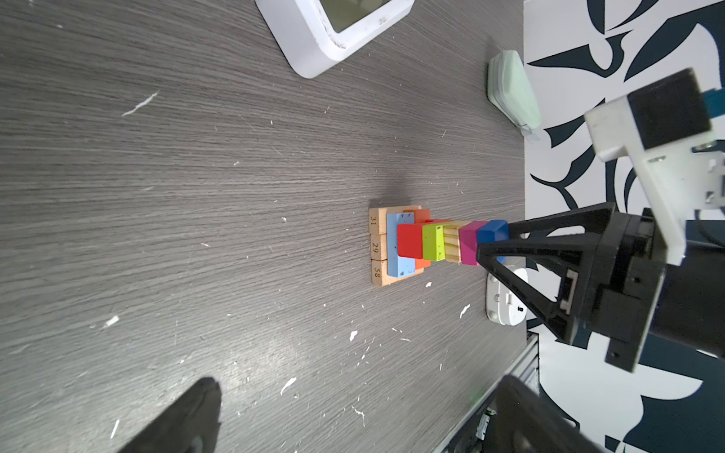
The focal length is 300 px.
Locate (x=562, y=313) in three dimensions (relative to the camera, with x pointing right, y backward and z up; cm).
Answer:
(12.2, -19.0, -5.0)

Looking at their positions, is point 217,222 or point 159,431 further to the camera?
point 217,222

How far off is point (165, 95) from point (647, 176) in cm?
27.2

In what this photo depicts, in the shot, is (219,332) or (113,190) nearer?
(113,190)

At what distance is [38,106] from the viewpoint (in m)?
0.142

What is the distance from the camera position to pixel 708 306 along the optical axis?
6.07 inches

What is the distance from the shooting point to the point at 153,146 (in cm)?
17.6

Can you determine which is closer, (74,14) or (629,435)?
(74,14)

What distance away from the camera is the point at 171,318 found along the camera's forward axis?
0.605 feet

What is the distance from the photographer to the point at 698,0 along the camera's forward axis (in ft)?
1.697

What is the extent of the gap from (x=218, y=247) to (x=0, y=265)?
0.322 feet

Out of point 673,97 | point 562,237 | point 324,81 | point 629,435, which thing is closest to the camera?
point 673,97

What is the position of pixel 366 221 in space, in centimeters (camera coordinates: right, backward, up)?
(0.4, -30.9, 0.5)

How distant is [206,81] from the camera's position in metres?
0.197

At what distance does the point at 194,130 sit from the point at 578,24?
0.775 meters

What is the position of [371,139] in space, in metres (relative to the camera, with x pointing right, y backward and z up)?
(0.009, -0.314, 0.085)

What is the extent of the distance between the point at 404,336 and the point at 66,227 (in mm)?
316

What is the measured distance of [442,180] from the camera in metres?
0.419

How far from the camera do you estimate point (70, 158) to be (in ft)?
0.492

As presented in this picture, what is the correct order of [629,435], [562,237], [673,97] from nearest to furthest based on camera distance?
[673,97] → [562,237] → [629,435]

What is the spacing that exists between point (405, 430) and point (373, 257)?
0.209 meters

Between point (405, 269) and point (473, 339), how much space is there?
0.847 ft

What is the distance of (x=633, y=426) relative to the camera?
0.622m
